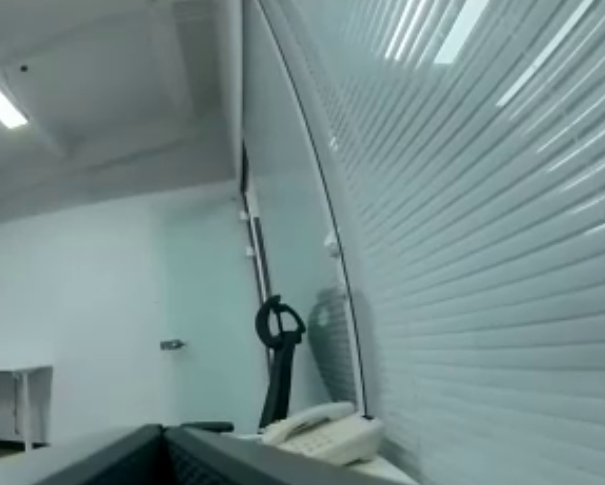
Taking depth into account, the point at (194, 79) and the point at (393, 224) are 290 cm apart.
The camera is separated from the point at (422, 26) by 40 cm.
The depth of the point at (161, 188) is 279 cm.
